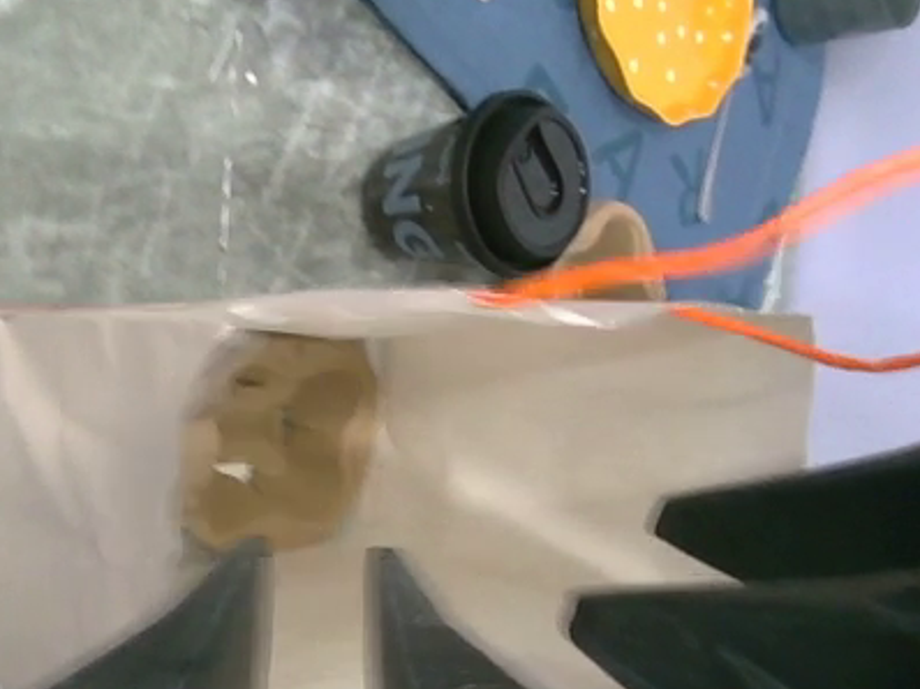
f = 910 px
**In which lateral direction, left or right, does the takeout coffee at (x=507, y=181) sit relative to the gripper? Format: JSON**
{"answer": "right"}

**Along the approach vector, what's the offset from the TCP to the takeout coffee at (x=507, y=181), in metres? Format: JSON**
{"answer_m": 0.283}

